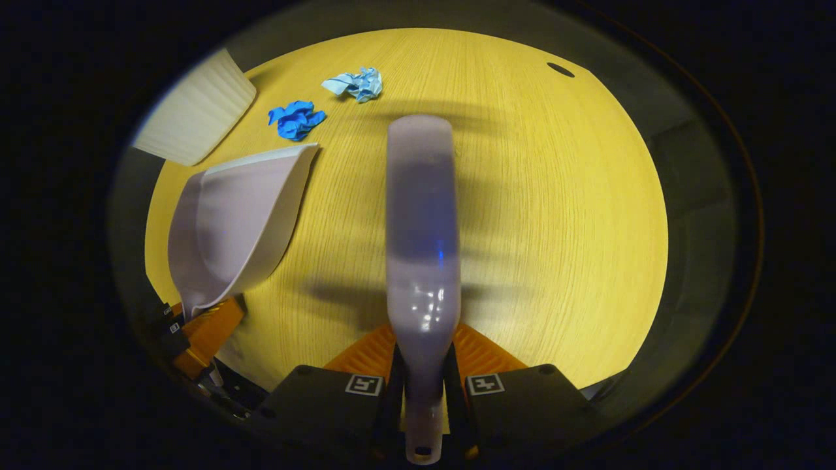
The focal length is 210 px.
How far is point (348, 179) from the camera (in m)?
0.148
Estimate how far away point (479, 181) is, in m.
0.143
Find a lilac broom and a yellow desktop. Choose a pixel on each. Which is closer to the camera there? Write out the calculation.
Lilac broom: at (421, 222), depth ≈ 9.6 cm
Yellow desktop: at (555, 196), depth ≈ 13.9 cm
Compare the depths: 9.6 < 13.9
Closer: lilac broom
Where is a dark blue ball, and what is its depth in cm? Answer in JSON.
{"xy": [295, 119], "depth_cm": 12.9}
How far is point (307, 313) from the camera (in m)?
0.138
